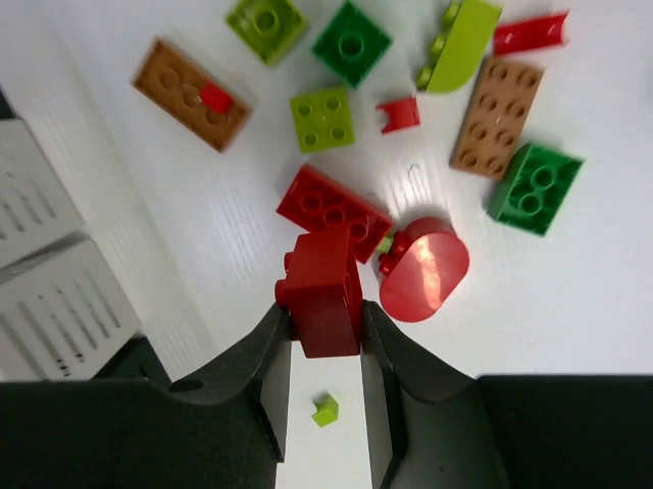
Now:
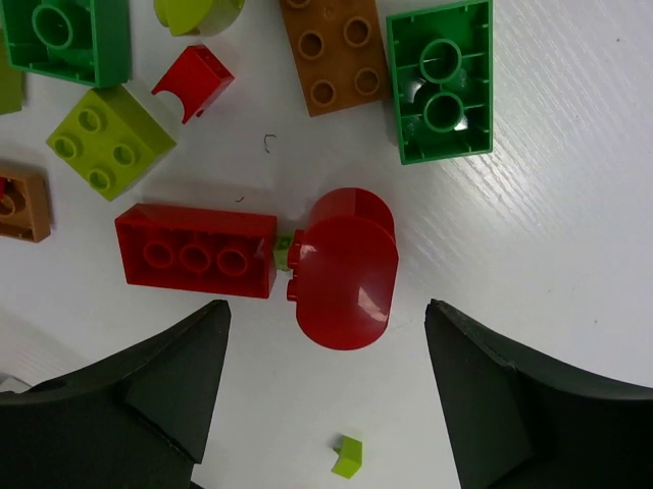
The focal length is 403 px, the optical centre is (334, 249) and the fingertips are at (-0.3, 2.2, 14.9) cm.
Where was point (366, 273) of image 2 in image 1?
[442, 274]
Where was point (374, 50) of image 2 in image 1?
[509, 153]
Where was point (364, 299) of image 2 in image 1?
[432, 290]
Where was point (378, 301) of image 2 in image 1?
[438, 295]
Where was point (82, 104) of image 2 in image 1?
[336, 93]
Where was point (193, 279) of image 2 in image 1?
[321, 229]
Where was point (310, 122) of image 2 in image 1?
[446, 170]
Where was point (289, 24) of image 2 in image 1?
[474, 115]
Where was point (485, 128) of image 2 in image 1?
[546, 223]
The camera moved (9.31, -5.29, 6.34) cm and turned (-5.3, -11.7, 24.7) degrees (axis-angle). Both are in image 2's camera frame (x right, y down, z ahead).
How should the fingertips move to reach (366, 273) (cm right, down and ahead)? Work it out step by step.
Match in image 1: (442, 274)
Lens distortion: small
Corrected for the turn = (442, 274) rotated by (5.3, 11.7, -24.7) degrees = (527, 168)
Disparity in x = 527 - 366 = 161 px
Pixels from centre = 527 - 334 = 193 px
Depth = (focal length * move right - pixels from centre * move ahead) / disparity = (403 * 9.31 - 193 * 6.34) / 161 = (3751.93 - 1223.62) / 161 = 2528.31 / 161 = 15.7 cm
Right of the camera = (x - centre x) * depth / focal length = (366 - 334) * 15.7 / 403 = 1.2 cm
Down from the camera = (y - centre y) * depth / focal length = (273 - 249) * 15.7 / 403 = 0.9 cm
Offset = (right, down, depth) - fingertips = (1.2, 0.9, 15.7) - (-0.3, 2.2, 14.9) = (1.5, -1.3, 0.8) cm
If I closed now, would that point be between the fingertips? maybe
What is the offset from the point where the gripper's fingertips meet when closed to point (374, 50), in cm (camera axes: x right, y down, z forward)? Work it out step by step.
Match in image 1: (509, 153)
Lens distortion: small
Corrected for the turn = (509, 153) rotated by (5.3, 11.7, -24.7) degrees = (548, 7)
Disparity in x = 548 - 374 = 174 px
Pixels from centre = 548 - 334 = 214 px
Depth = (focal length * move right - pixels from centre * move ahead) / disparity = (403 * 9.31 - 214 * 6.34) / 174 = (3751.93 - 1356.76) / 174 = 2395.17 / 174 = 13.8 cm
Right of the camera = (x - centre x) * depth / focal length = (374 - 334) * 13.8 / 403 = 1.4 cm
Down from the camera = (y - centre y) * depth / focal length = (50 - 249) * 13.8 / 403 = -6.8 cm
Offset = (right, down, depth) - fingertips = (1.4, -6.8, 13.8) - (-0.3, 2.2, 14.9) = (1.7, -9.0, -1.1) cm
If I closed now, would that point be between the fingertips? no
